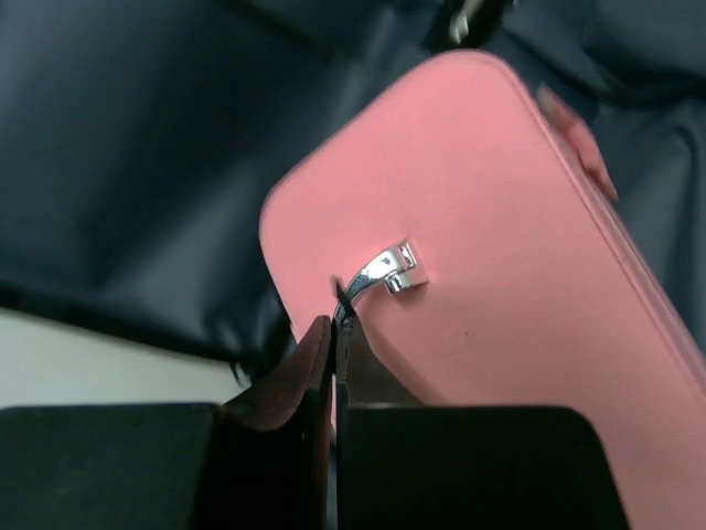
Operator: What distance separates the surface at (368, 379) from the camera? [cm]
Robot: approximately 8.9 cm
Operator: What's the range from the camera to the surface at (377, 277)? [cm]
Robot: approximately 15.0 cm
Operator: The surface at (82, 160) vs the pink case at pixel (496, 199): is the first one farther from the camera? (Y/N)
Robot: Y
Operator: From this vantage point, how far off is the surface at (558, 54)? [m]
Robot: approximately 0.312 m
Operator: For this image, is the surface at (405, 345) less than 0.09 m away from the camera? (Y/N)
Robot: N
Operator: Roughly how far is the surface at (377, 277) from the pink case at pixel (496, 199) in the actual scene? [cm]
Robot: approximately 4.7 cm
